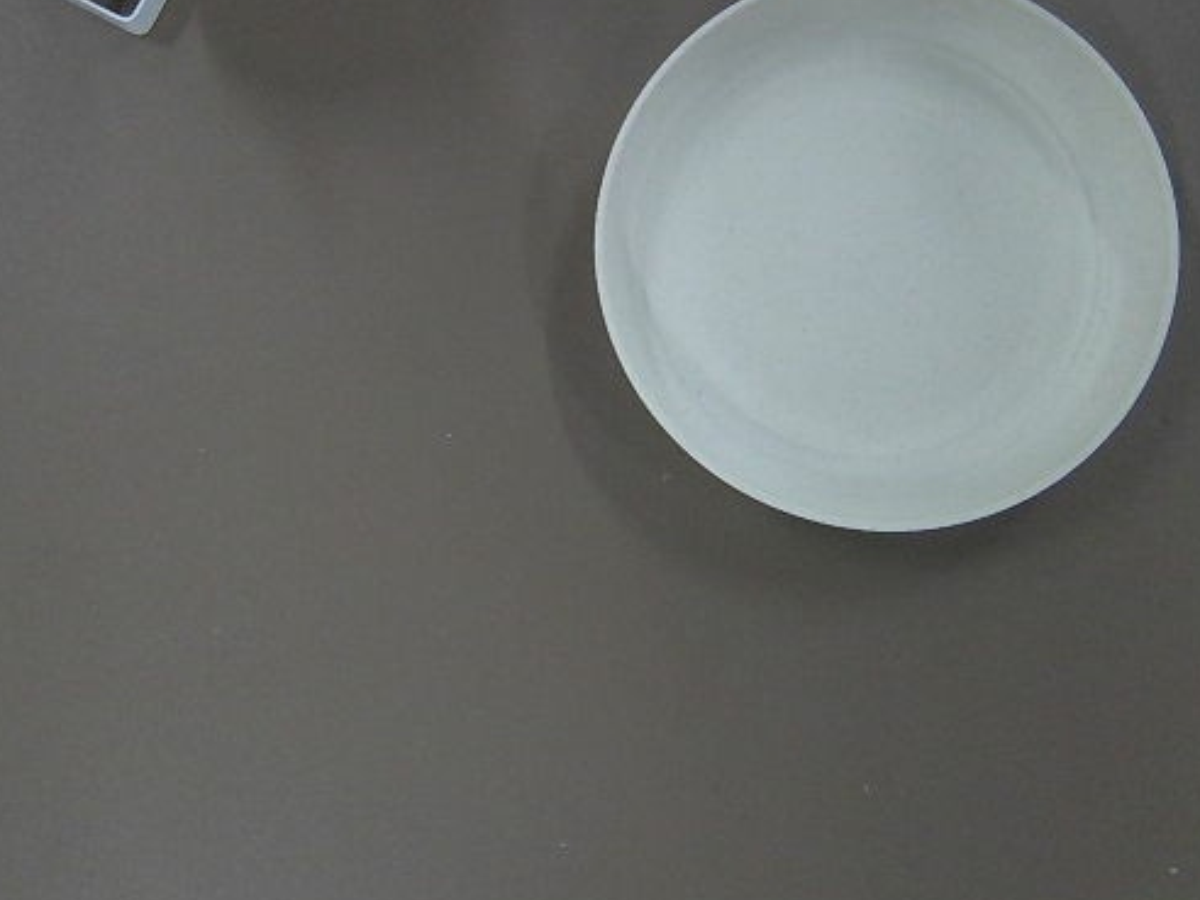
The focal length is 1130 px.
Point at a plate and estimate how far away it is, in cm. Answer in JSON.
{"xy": [886, 242], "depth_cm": 41.6}
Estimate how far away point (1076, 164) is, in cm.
41.1
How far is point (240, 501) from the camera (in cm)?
42.6
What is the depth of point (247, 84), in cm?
43.5
